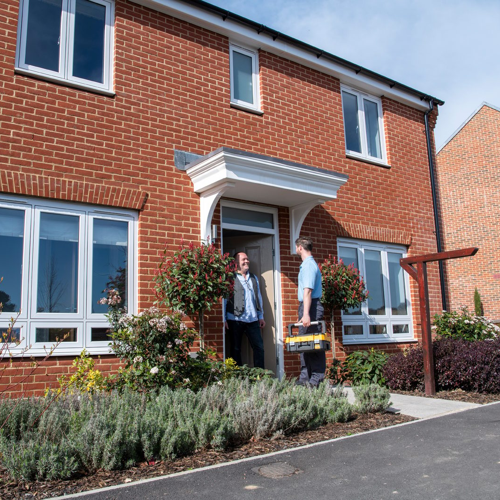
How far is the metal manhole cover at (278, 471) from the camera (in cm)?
385.7
